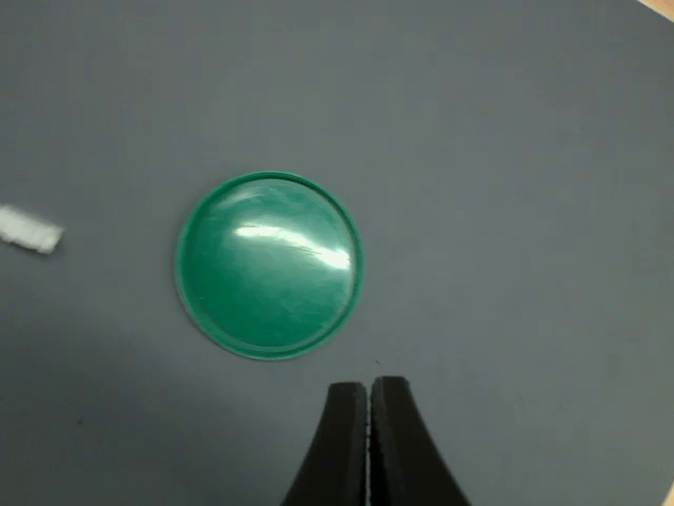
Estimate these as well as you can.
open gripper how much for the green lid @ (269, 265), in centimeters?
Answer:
8.7 cm
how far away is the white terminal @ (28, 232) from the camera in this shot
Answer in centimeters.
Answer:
28.8 cm
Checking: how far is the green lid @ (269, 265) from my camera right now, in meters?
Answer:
0.300 m
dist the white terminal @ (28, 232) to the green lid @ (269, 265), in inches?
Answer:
4.2 in
